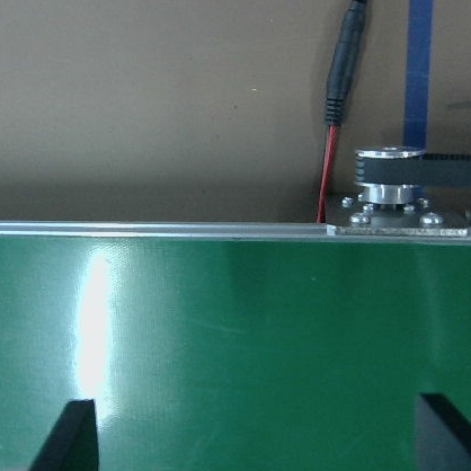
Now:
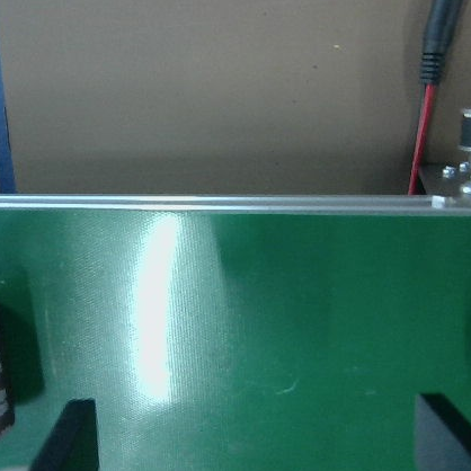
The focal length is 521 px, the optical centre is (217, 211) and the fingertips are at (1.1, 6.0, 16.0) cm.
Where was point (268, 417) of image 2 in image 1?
[222, 419]
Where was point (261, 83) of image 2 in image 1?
[189, 120]
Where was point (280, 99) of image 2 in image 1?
[205, 134]
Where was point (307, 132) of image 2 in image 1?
[229, 164]
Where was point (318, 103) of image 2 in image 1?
[238, 138]
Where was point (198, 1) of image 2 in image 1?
[131, 44]
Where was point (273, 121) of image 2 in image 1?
[199, 153]
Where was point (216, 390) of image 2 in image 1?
[173, 396]
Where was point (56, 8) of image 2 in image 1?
out of view
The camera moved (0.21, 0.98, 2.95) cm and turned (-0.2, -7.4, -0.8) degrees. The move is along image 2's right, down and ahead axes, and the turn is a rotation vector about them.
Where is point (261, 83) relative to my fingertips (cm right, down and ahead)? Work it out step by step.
Same point in image 1: (189, 120)
Lens distortion: small
Without the rotation = (189, 120) rotated by (0.2, 7.4, 0.8) degrees = (258, 118)
Shift in y = 118 - 83 = 35 px
Pixels from centre = 118 - 211 = -93 px
Depth = (focal length × move down - pixels from centre × move ahead) / shift = (521 × 0.98 - (-93) × 2.95) / 35 = (510.58 - (-274.35)) / 35 = 784.93 / 35 = 22.4 cm
Right of the camera = (x - centre x) × depth / focal length = (261 - 217) × 22.4 / 521 = 1.9 cm
Down from the camera = (y - centre y) × depth / focal length = (83 - 211) × 22.4 / 521 = -5.5 cm
Offset = (right, down, depth) - fingertips = (1.9, -5.5, 22.4) - (1.1, 6.0, 16.0) = (0.8, -11.5, 6.4) cm
If I closed now, would that point be between the fingertips? no
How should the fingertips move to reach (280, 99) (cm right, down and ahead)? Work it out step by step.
Same point in image 1: (205, 134)
Lens distortion: small
Without the rotation = (205, 134) rotated by (0.2, 7.4, 0.8) degrees = (274, 132)
Shift in y = 132 - 99 = 33 px
Pixels from centre = 132 - 211 = -79 px
Depth = (focal length × move down - pixels from centre × move ahead) / shift = (521 × 0.98 - (-79) × 2.95) / 33 = (510.58 - (-233.05)) / 33 = 743.63 / 33 = 22.5 cm
Right of the camera = (x - centre x) × depth / focal length = (280 - 217) × 22.5 / 521 = 2.7 cm
Down from the camera = (y - centre y) × depth / focal length = (99 - 211) × 22.5 / 521 = -4.8 cm
Offset = (right, down, depth) - fingertips = (2.7, -4.8, 22.5) - (1.1, 6.0, 16.0) = (1.6, -10.8, 6.5) cm
If I closed now, would that point be between the fingertips? no
